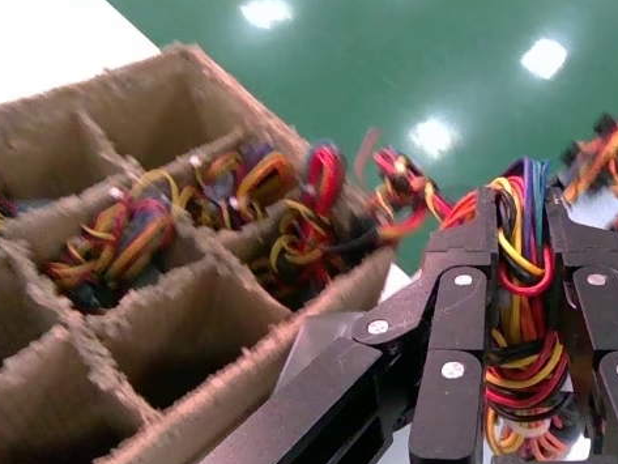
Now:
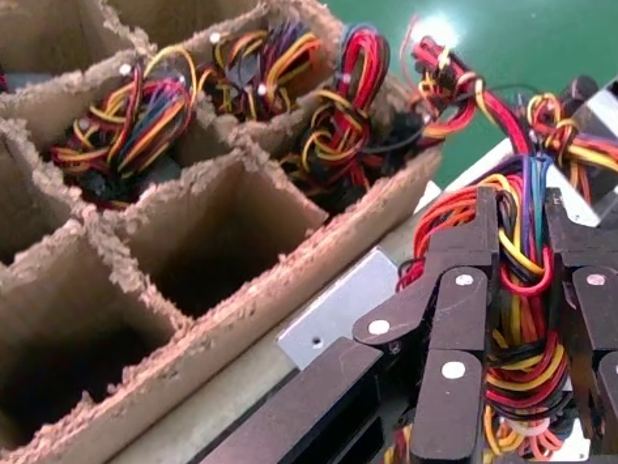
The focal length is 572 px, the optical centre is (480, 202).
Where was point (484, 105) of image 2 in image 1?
[432, 206]
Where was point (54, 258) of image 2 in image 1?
[40, 361]
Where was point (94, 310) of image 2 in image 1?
[75, 412]
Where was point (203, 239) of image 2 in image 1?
[182, 341]
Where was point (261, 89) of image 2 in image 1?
[233, 202]
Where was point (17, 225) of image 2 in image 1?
[12, 335]
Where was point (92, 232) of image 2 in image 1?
[75, 335]
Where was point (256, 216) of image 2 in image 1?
[230, 316]
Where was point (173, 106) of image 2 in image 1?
[153, 221]
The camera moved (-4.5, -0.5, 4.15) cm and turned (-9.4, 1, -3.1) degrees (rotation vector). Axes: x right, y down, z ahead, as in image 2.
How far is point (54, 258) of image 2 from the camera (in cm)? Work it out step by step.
In image 1: (40, 361)
Lens distortion: too large to triangulate
Depth ≈ 28.6 cm
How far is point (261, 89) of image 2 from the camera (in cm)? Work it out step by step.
In image 1: (233, 202)
Lens distortion: small
Without the rotation = (233, 202) rotated by (9.4, -1, 3.1) degrees = (220, 93)
Disparity in x = 220 - 261 = -41 px
Pixels from centre = 220 - 480 = -260 px
Depth = (focal length × move right - pixels from centre × move ahead) / disparity = (572 × (-4.5) - (-260) × 4.15) / (-41) = (-2574 - (-1079)) / (-41) = -1495 / (-41) = 36.5 cm
